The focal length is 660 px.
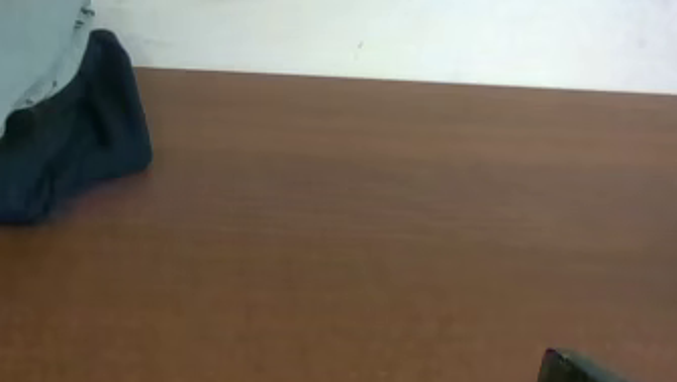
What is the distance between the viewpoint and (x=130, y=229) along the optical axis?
0.393m

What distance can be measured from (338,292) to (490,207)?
151 mm

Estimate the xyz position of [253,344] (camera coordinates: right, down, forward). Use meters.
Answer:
(-0.044, 0.077, 0.332)

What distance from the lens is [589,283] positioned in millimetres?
422

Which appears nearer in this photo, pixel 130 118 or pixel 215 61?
pixel 130 118

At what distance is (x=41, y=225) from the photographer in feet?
1.245

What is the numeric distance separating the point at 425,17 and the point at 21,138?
385 millimetres

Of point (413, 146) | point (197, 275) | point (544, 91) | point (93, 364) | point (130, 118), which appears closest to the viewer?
point (93, 364)

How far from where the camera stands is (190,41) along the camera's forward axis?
1.952 ft

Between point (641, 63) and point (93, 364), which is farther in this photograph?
point (641, 63)

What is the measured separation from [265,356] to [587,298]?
19.6 centimetres

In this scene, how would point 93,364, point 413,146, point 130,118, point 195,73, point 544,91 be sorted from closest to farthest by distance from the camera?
point 93,364 < point 130,118 < point 413,146 < point 195,73 < point 544,91

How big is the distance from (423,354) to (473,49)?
37.6cm

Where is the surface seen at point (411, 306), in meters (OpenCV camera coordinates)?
(0.038, 0.063, 0.378)

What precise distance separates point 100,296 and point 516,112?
0.420m

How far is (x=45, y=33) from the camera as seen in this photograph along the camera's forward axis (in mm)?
438

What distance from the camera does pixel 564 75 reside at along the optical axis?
676mm

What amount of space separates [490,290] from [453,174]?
127 millimetres

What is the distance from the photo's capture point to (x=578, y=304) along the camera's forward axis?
0.404 meters

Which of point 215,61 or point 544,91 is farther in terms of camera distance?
point 544,91

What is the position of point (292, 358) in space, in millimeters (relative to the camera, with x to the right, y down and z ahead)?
(-24, 82, 329)

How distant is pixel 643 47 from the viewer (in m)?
0.671

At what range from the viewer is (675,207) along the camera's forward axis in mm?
515
